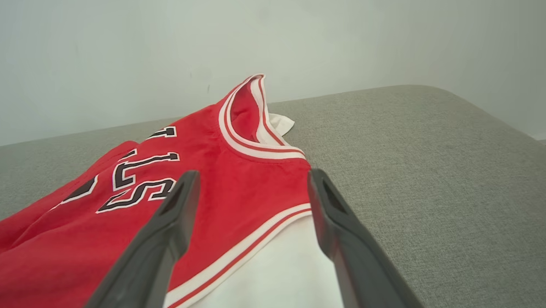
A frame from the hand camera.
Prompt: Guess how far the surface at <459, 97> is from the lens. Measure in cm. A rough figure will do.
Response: Approx. 45 cm.

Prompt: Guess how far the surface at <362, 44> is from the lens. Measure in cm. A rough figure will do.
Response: Approx. 59 cm.

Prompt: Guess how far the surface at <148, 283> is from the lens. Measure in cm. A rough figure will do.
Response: Approx. 6 cm.

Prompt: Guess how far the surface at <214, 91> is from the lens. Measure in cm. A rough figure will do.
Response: Approx. 62 cm.

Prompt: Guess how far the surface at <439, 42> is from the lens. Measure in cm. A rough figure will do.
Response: Approx. 59 cm.

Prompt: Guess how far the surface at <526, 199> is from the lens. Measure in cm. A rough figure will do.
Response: Approx. 24 cm.

